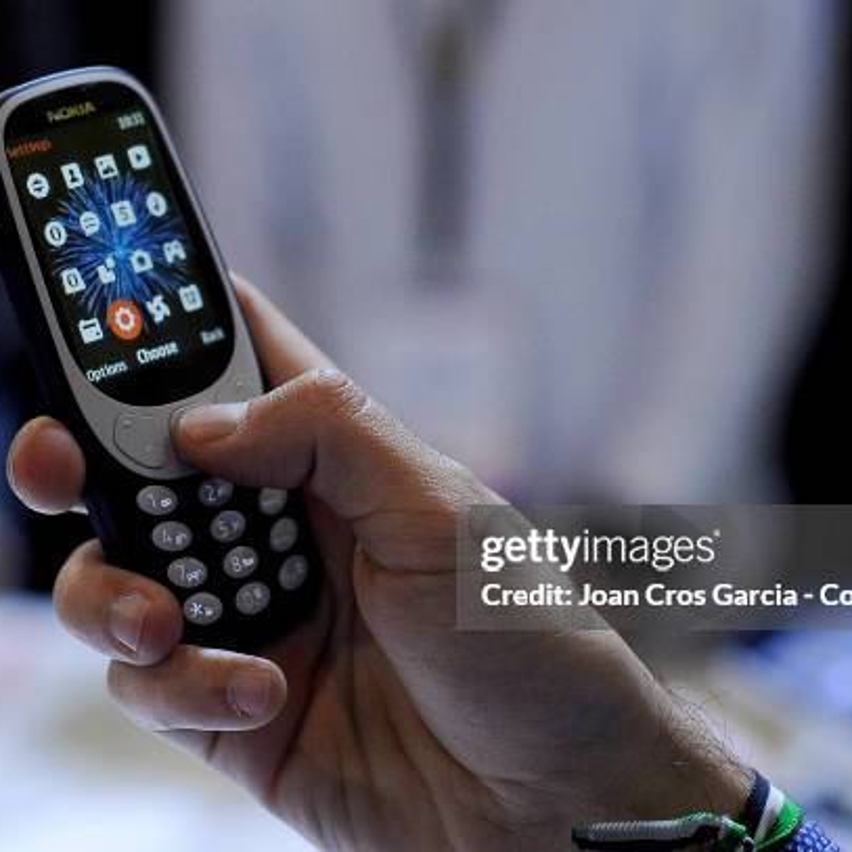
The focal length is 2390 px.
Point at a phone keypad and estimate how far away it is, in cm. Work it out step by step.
Pixel: (227, 545)
Edge pixels: (137, 503), (304, 585)
Span in the image = √((304 - 137)² + (585 - 503)²) = 186 px
True span ≈ 3.5 cm
Distance from the camera = focal length × true span / span in the image = 2390 × 3.5 / 186 = 45.0 cm
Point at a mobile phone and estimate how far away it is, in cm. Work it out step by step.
Pixel: (139, 344)
Edge pixels: (38, 80), (252, 645)
Span in the image = √((252 - 38)² + (645 - 80)²) = 604 px
True span ≈ 11.2 cm
Distance from the camera = focal length × true span / span in the image = 2390 × 11.2 / 604 = 44.3 cm
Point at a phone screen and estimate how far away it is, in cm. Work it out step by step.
Pixel: (118, 241)
Edge pixels: (59, 91), (181, 396)
Span in the image = √((181 - 59)² + (396 - 91)²) = 328 px
True span ≈ 6.1 cm
Distance from the camera = focal length × true span / span in the image = 2390 × 6.1 / 328 = 44.4 cm
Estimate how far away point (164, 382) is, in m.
0.45
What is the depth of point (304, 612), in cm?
47.2
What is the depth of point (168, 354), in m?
0.45
